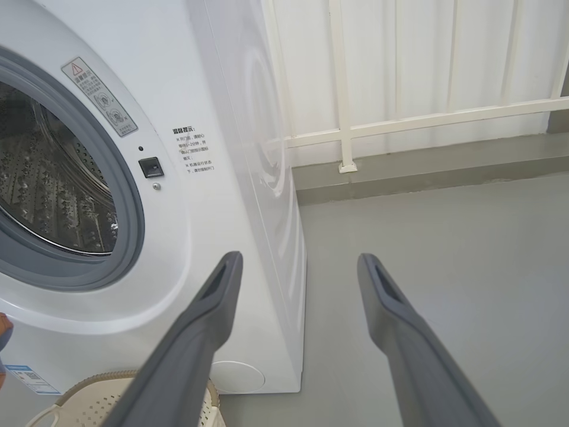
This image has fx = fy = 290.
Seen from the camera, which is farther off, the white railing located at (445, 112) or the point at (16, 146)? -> the white railing located at (445, 112)
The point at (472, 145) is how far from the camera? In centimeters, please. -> 111.7 centimetres
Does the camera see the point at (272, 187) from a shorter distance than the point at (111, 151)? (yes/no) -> no
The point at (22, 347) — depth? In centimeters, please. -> 49.1 centimetres
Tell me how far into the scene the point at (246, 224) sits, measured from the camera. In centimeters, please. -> 31.8 centimetres
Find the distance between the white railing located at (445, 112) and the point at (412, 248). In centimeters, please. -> 52.5 centimetres
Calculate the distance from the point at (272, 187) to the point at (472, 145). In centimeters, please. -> 103.2 centimetres
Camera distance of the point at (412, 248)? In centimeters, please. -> 79.6 centimetres
